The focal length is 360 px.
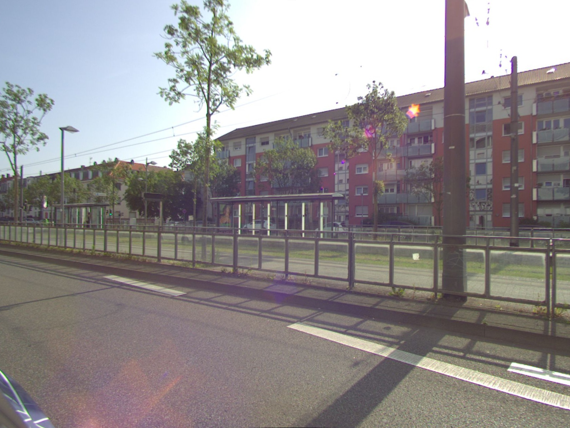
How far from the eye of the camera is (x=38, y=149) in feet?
62.5

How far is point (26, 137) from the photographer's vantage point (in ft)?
62.3

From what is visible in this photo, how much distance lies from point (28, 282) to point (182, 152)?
18444mm

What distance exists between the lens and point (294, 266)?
8.88 m

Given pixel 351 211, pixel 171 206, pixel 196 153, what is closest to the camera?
pixel 196 153

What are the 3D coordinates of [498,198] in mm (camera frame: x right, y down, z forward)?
(21365, -1504, 35009)

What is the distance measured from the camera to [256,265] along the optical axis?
29.8 ft

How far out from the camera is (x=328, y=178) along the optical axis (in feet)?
153

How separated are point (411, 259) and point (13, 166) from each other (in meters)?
19.0

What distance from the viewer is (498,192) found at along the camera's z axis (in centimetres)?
3502

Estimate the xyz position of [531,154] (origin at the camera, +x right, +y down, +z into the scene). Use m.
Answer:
(23.61, -5.52, 33.43)

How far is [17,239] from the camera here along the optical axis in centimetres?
1573

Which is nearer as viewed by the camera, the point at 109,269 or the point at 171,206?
the point at 109,269

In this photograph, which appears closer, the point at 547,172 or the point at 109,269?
the point at 109,269

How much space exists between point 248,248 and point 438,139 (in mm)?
28673

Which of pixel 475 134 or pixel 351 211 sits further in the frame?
pixel 351 211

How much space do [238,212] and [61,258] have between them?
1372 centimetres

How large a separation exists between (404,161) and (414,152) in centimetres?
145

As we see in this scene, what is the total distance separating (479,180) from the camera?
127 ft

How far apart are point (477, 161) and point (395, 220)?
10185 millimetres

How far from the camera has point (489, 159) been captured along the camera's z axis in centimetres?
3568

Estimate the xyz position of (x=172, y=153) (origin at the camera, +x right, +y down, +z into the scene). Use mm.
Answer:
(-7941, -4154, 25377)

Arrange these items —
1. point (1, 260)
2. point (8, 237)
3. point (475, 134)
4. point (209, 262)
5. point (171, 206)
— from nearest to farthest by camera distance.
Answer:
point (209, 262), point (1, 260), point (8, 237), point (475, 134), point (171, 206)
